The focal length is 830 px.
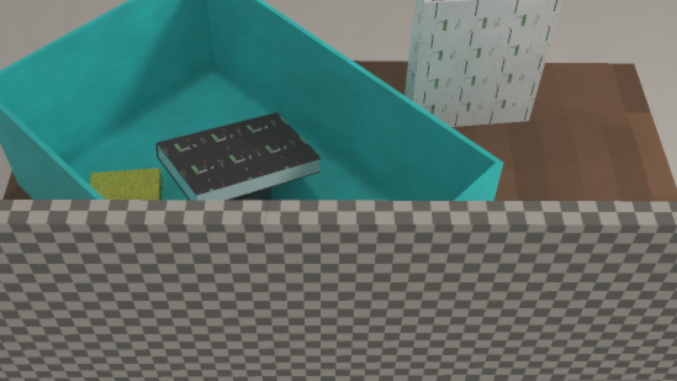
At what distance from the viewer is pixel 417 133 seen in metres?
1.163

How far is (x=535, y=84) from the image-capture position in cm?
134.7

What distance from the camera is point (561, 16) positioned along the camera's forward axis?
2.558 meters

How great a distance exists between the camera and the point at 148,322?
661 millimetres

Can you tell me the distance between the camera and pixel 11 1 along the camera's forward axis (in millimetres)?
2554

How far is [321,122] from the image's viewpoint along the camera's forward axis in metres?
1.339

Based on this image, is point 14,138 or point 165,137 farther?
point 165,137

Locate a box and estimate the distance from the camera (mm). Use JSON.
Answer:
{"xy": [481, 45], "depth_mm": 1263}

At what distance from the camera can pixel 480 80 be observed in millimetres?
1325

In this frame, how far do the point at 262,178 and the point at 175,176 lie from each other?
0.403ft

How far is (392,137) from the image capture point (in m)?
1.214

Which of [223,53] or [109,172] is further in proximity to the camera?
[223,53]

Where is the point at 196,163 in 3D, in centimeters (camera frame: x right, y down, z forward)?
(-20.1, -3.9, 118.8)

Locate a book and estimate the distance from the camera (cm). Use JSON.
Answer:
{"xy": [238, 158], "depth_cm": 120.7}

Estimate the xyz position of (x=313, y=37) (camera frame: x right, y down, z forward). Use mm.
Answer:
(-36, -224, 1215)

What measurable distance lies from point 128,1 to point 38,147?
0.294m

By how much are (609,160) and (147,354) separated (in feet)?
3.011

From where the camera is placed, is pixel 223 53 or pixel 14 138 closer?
pixel 14 138

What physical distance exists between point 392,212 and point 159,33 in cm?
88.2
